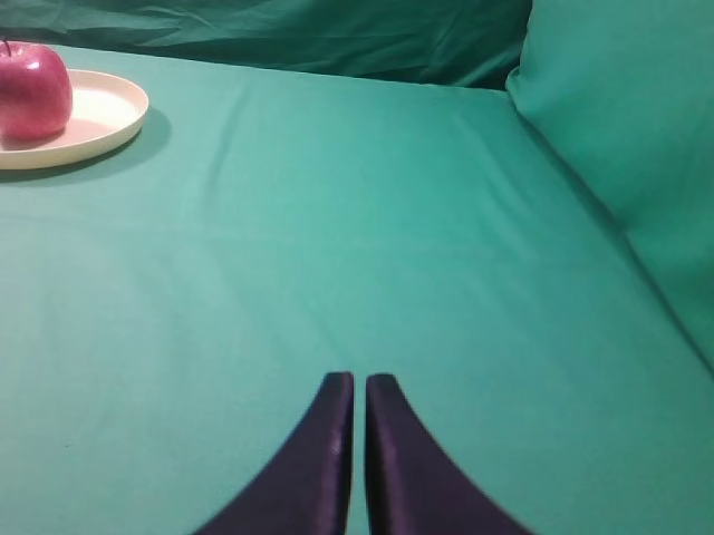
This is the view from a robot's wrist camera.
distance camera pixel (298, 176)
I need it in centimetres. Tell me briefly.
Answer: Estimated at 47.4 cm.
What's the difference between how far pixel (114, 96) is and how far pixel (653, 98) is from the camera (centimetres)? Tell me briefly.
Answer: 13.1 cm behind.
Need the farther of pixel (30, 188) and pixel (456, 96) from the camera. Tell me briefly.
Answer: Pixel (456, 96) sits farther back.
